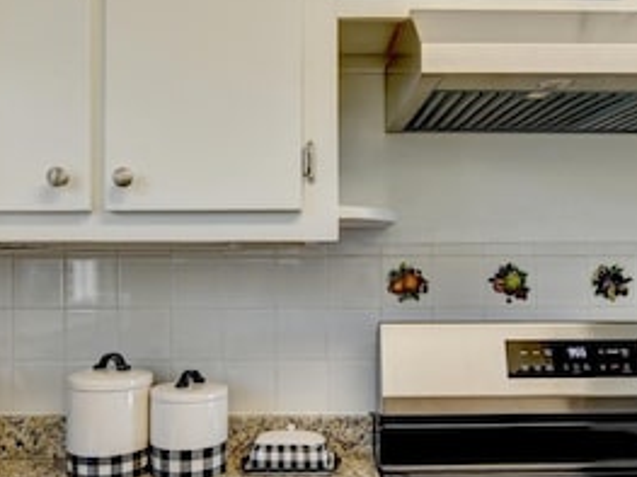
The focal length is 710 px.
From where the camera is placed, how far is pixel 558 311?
1499mm

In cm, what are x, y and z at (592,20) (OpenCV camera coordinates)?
(45, -35, 114)

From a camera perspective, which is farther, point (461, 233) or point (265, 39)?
point (461, 233)

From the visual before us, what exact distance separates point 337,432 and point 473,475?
30cm

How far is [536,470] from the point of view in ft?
4.45

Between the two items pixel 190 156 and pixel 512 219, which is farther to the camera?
pixel 512 219

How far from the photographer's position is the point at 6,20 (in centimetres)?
119

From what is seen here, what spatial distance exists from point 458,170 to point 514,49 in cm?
49

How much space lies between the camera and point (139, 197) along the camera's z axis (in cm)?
118

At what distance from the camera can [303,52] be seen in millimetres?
1193

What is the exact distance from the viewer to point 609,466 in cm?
135

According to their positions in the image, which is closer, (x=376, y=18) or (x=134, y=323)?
(x=376, y=18)

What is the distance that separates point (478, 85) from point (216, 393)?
0.71 m

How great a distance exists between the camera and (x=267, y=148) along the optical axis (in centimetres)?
118

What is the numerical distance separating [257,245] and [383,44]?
0.47 m

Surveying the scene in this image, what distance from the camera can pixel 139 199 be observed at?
1176mm

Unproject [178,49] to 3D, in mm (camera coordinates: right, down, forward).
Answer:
(-224, -306, 1185)

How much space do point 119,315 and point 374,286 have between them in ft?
1.77

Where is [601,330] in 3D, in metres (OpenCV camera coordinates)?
(0.58, 0.19, 1.40)

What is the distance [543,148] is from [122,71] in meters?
0.88

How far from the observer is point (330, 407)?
4.91 ft
